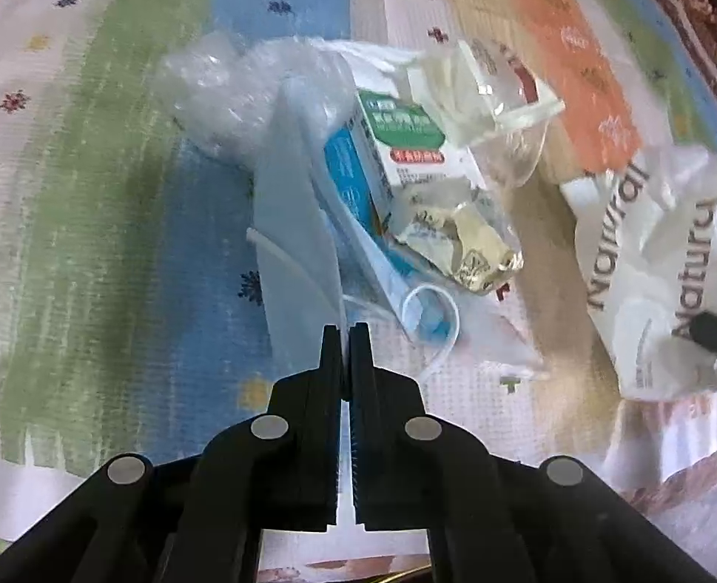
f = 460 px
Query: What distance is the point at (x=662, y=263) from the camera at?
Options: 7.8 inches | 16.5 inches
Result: 7.8 inches
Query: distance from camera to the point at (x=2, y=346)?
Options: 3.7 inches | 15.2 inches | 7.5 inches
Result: 7.5 inches
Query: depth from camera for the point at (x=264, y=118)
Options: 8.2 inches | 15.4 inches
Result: 8.2 inches
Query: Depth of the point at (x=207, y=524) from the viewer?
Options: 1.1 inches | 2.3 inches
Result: 2.3 inches
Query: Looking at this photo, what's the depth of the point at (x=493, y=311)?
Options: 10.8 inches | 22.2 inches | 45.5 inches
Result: 10.8 inches
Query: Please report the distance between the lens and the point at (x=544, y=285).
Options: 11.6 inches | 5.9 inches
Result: 11.6 inches
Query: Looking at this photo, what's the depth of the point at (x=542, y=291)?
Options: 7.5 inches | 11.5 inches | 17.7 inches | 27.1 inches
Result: 11.5 inches
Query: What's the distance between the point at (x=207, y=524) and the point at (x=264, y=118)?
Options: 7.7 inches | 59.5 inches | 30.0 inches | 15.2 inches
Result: 7.7 inches
